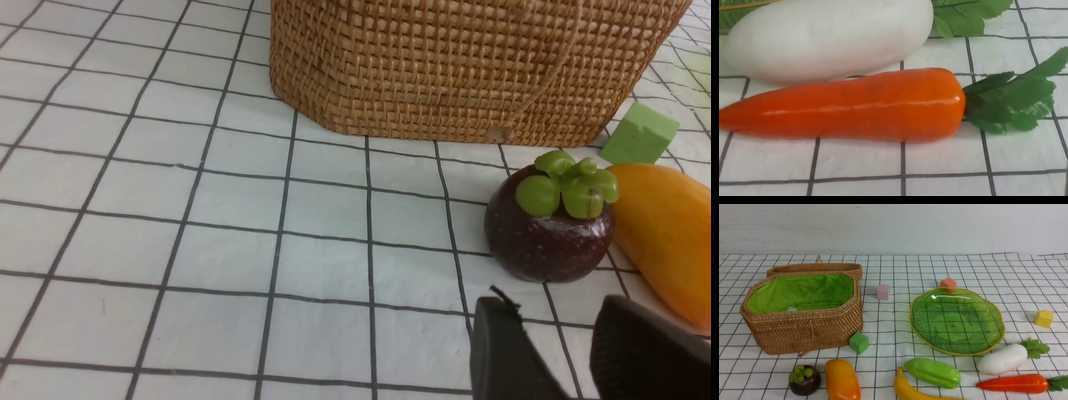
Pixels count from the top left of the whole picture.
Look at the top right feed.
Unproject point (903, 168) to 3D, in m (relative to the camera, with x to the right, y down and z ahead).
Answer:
(0.006, 0.040, 0.262)

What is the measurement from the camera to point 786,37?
27.5 cm

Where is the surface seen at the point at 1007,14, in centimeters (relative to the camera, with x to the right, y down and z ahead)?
(9.4, -6.9, 36.1)

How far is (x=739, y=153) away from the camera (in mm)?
276

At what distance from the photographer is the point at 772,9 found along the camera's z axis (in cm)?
28.2

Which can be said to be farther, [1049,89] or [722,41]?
[722,41]

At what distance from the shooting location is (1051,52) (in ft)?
1.072

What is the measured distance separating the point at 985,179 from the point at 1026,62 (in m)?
0.109

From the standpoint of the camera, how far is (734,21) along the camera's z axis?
329 millimetres

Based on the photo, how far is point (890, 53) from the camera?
29.2 cm

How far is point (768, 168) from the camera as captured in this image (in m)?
0.267

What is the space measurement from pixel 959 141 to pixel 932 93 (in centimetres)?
4.3

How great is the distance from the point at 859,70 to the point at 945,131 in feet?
0.261

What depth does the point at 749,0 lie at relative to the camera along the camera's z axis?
0.378 m

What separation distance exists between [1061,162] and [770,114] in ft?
0.554
